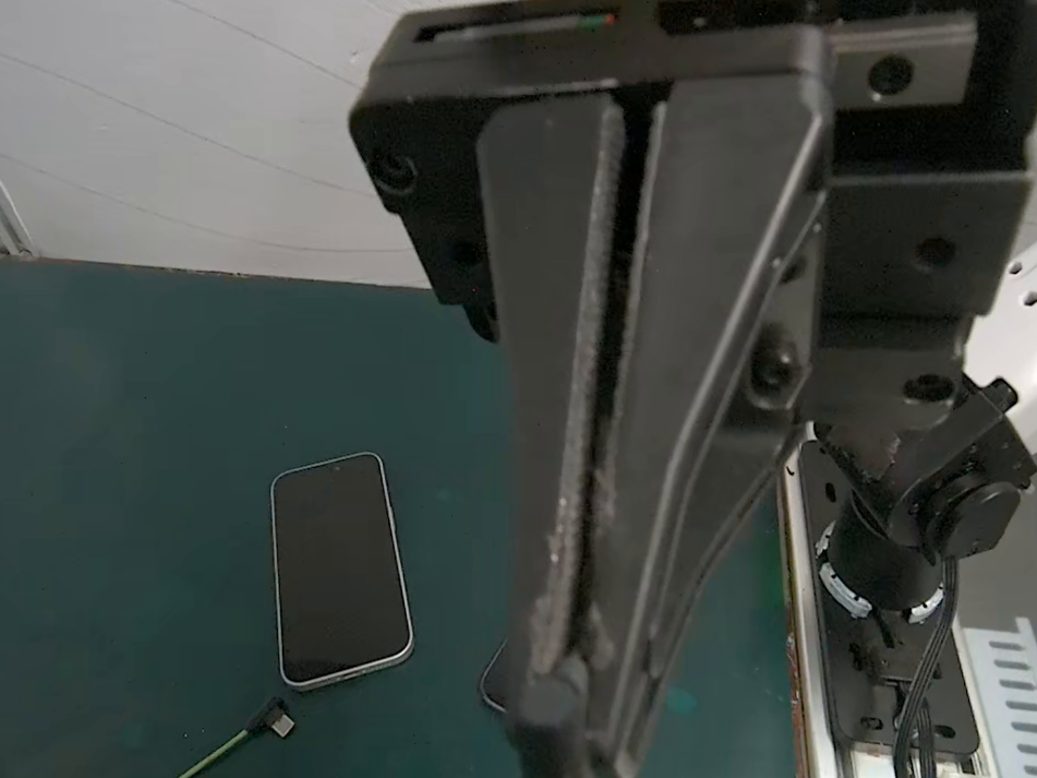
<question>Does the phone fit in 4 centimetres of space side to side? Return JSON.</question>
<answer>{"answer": false}</answer>
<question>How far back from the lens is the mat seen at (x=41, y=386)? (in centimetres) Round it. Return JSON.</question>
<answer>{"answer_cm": 55}</answer>
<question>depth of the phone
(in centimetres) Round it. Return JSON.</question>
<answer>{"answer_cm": 44}</answer>
